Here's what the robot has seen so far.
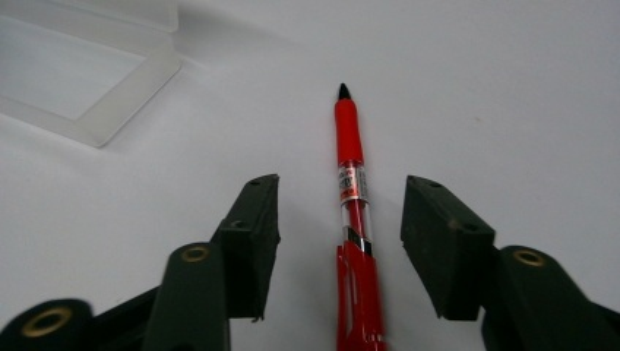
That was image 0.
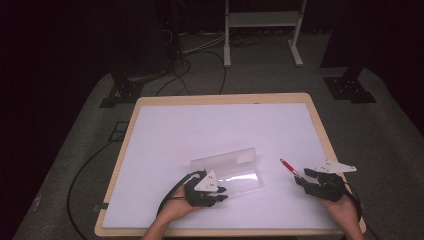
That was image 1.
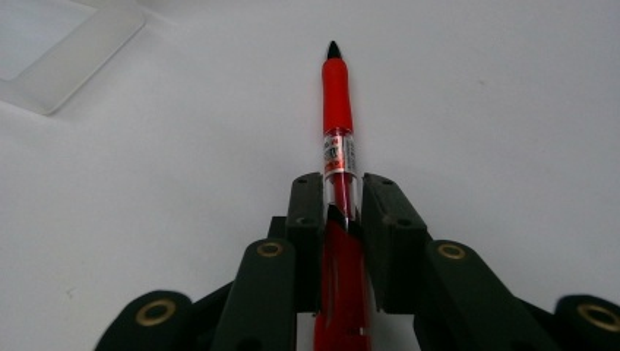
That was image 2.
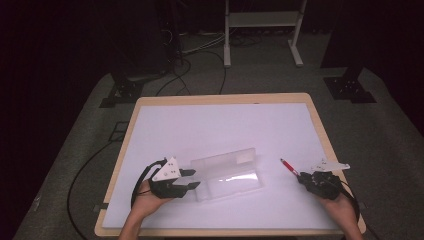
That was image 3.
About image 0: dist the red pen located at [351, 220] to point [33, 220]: 0.134 m
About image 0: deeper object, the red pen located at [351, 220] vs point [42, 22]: point [42, 22]
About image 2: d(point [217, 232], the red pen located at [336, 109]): 0.059 m
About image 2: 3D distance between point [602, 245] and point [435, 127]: 0.070 m
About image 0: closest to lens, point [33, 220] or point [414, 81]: point [33, 220]
